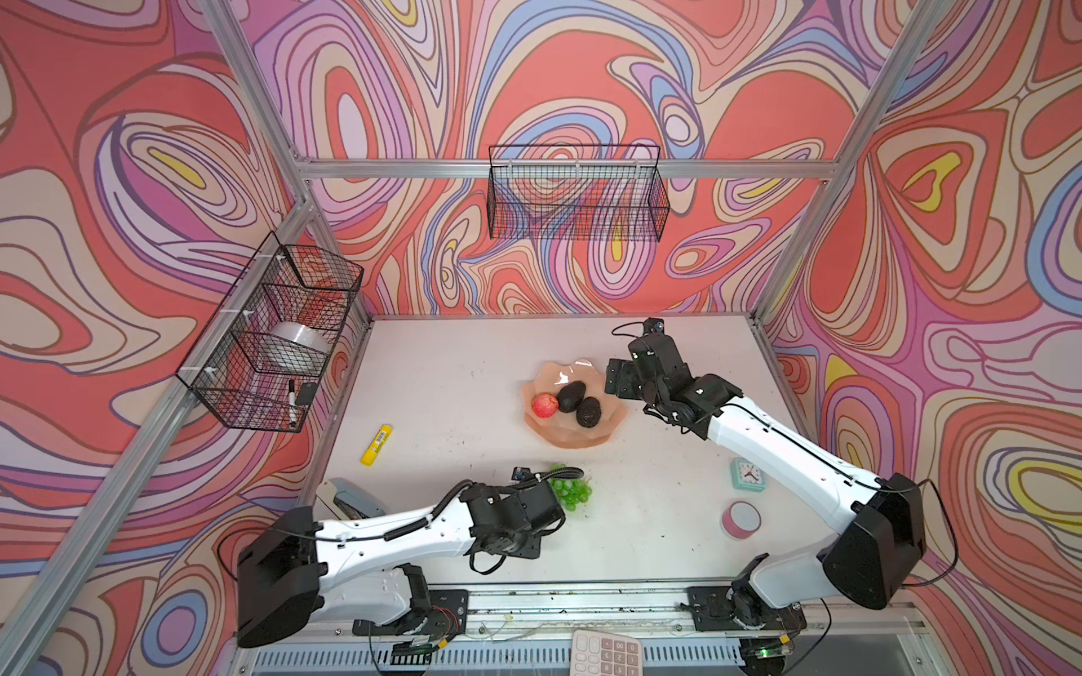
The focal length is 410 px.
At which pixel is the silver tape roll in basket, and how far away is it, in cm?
(306, 342), 75.5 cm
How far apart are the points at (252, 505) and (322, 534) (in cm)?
47.9
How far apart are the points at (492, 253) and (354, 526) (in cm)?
80.5
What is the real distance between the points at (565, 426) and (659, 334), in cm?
42.0
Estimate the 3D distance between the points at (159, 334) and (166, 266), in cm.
10.4
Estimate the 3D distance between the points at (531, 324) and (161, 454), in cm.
88.8
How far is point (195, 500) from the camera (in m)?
0.66
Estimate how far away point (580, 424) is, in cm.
97.5
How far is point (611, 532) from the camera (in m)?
0.84
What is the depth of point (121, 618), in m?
0.54
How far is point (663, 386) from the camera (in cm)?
60.5
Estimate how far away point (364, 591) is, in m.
0.55
